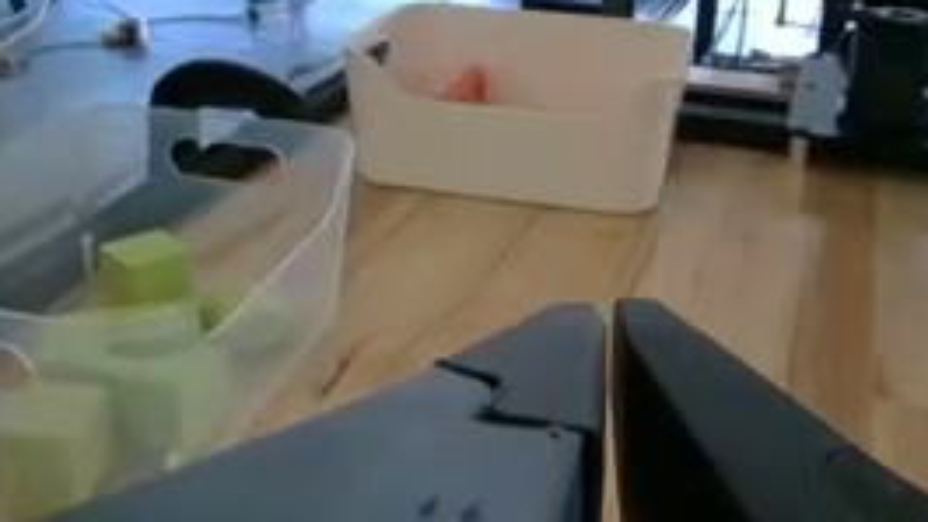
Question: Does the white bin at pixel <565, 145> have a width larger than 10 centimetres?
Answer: yes

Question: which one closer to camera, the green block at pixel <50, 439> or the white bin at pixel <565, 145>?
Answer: the green block

